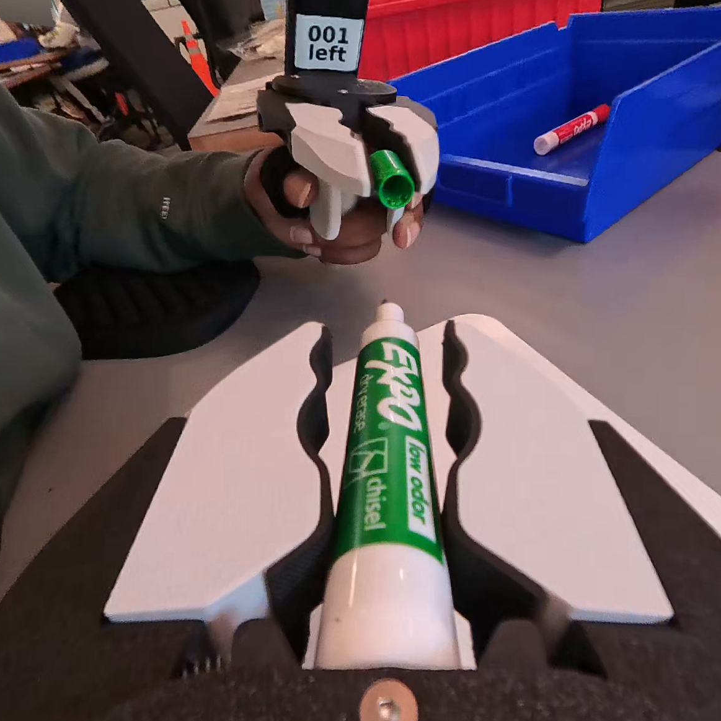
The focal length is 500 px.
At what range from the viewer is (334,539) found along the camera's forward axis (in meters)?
0.074

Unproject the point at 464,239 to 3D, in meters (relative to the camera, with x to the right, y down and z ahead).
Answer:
(0.087, -0.098, 0.403)

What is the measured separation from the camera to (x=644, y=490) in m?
0.076

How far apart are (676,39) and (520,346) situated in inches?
16.41

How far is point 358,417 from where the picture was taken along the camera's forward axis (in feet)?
0.321

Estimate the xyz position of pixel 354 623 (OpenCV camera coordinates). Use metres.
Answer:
(0.000, 0.031, 0.059)

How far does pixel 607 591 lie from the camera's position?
6.3 cm

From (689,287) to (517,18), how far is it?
61.5 cm

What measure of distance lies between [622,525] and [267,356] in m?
0.077

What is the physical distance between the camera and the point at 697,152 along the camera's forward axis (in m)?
0.415

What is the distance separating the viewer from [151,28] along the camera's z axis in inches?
43.91

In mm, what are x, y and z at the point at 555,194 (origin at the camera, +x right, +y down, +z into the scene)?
(139, -116, 344)

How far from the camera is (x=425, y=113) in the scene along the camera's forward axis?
27.3cm

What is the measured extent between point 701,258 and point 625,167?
0.081 meters

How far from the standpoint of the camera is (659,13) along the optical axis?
1.554ft

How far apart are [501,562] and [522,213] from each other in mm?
357

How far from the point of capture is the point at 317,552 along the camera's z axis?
7.2 centimetres

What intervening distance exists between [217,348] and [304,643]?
0.213 metres
